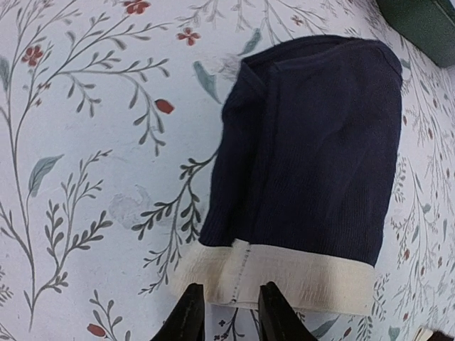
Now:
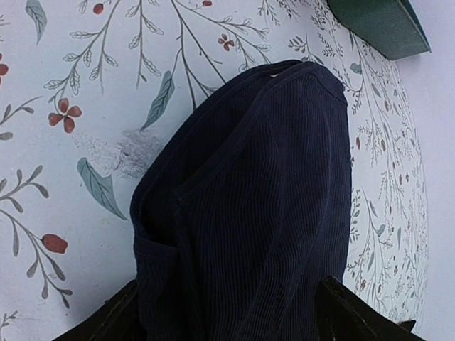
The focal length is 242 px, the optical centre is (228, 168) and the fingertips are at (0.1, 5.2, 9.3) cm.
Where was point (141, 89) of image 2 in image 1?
[240, 34]
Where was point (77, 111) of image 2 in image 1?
[197, 35]
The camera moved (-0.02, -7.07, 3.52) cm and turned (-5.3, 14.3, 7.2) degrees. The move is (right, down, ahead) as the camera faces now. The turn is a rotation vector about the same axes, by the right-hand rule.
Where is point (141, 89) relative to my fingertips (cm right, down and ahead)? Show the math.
In image 1: (240, 34)
Lens distortion: too large to triangulate
Estimated depth ≈ 10.7 cm
Right of the camera ≈ -4.2 cm
Down from the camera ≈ -3.8 cm
Offset = (right, down, depth) - fingertips = (-4.2, -3.8, 10.7) - (0.1, 5.2, 9.3) = (-4.3, -9.0, 1.4) cm
Would the fingertips close on that exact spot? no
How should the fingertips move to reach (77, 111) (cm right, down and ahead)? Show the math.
In image 1: (197, 35)
Lens distortion: too large to triangulate
Estimated depth ≈ 8.9 cm
Right of the camera ≈ -6.6 cm
Down from the camera ≈ -2.5 cm
Offset = (right, down, depth) - fingertips = (-6.6, -2.5, 8.9) - (0.1, 5.2, 9.3) = (-6.7, -7.7, -0.4) cm
Would the fingertips close on that exact spot? no
